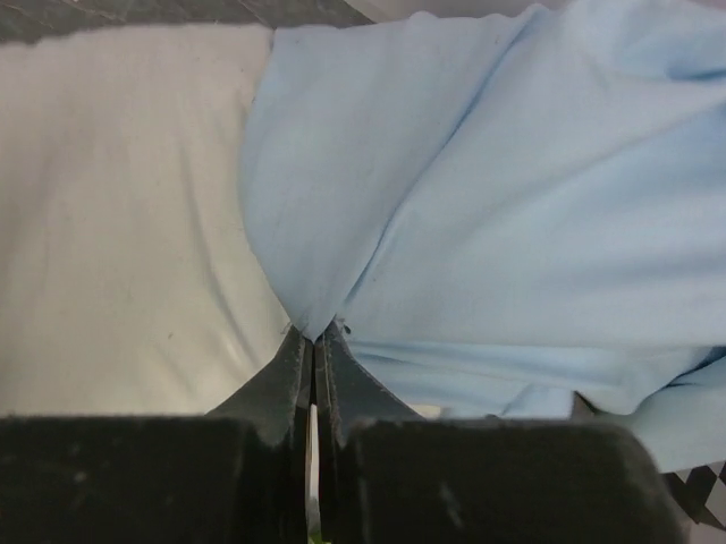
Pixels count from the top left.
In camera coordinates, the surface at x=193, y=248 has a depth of 20.3 centimeters.
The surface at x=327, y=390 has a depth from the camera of 9.0 centimeters.
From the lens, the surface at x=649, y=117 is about 20.6 centimeters away.
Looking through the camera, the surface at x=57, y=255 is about 19.3 centimeters away.
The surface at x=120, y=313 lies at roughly 19.5 centimeters from the camera.
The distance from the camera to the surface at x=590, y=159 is 20.4 centimeters.
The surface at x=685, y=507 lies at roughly 54.7 centimeters from the camera.
